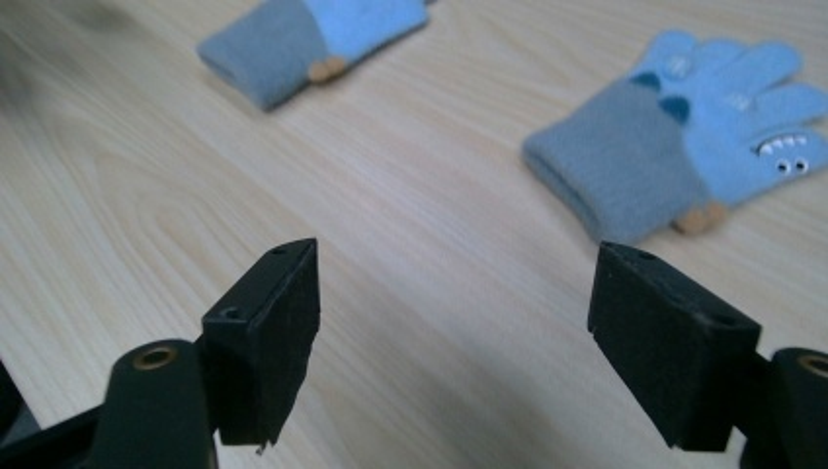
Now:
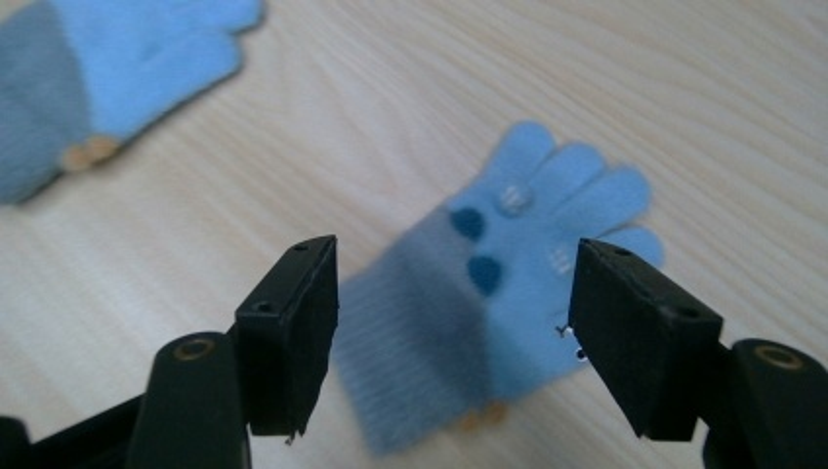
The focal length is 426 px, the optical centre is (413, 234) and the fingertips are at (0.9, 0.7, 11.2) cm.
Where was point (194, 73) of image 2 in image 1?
[396, 20]
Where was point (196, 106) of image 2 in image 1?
[397, 46]
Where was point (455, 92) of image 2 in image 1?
[600, 23]
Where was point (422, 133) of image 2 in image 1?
[581, 48]
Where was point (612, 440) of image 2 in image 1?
out of view
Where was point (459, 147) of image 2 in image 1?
[614, 54]
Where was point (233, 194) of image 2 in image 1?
[436, 94]
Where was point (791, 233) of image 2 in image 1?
out of view
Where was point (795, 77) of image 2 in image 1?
out of view
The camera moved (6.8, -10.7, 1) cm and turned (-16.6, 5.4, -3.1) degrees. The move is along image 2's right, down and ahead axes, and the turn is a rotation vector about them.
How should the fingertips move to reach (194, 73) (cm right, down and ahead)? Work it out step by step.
Match in image 1: (396, 20)
Lens distortion: small
Corrected for the turn = (396, 20) rotated by (16.6, -5.4, 3.1) degrees = (365, -172)
Disparity in y = -172 - 73 = -245 px
Pixels from centre = -172 - 234 = -406 px
Depth = (focal length * move down - pixels from centre * move ahead) / disparity = (426 * (-10.7) - (-406) * 1) / (-245) = (-4558.2 - (-406)) / (-245) = -4152.2 / (-245) = 16.9 cm
Right of the camera = (x - centre x) * depth / focal length = (194 - 413) * 16.9 / 426 = -8.7 cm
Down from the camera = (y - centre y) * depth / focal length = (73 - 234) * 16.9 / 426 = -6.4 cm
From the fingertips = (right, down, depth) - fingertips = (-8.7, -6.4, 16.9) - (0.9, 0.7, 11.2) = (-9.6, -7.1, 5.7) cm
Between the fingers? no
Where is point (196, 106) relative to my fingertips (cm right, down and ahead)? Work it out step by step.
Match in image 1: (397, 46)
Lens distortion: small
Corrected for the turn = (397, 46) rotated by (16.6, -5.4, 3.1) degrees = (365, -133)
Disparity in y = -133 - 106 = -239 px
Pixels from centre = -133 - 234 = -367 px
Depth = (focal length * move down - pixels from centre * move ahead) / disparity = (426 * (-10.7) - (-367) * 1) / (-239) = (-4558.2 - (-367)) / (-239) = -4191.2 / (-239) = 17.5 cm
Right of the camera = (x - centre x) * depth / focal length = (196 - 413) * 17.5 / 426 = -8.9 cm
Down from the camera = (y - centre y) * depth / focal length = (106 - 234) * 17.5 / 426 = -5.3 cm
From the fingertips = (right, down, depth) - fingertips = (-8.9, -5.3, 17.5) - (0.9, 0.7, 11.2) = (-9.8, -6.0, 6.3) cm
Between the fingers? no
